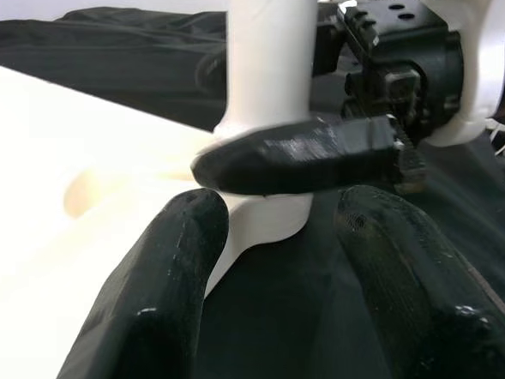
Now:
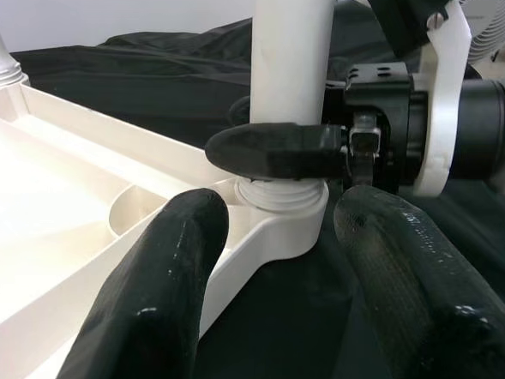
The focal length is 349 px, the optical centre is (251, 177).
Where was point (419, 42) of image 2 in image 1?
moved
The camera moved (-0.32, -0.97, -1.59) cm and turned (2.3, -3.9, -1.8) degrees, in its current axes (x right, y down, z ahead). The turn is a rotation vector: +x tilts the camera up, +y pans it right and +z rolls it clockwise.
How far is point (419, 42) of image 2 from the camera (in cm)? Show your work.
In image 1: it moved, so can't triangulate
Depth by eye ≈ 12.8 cm
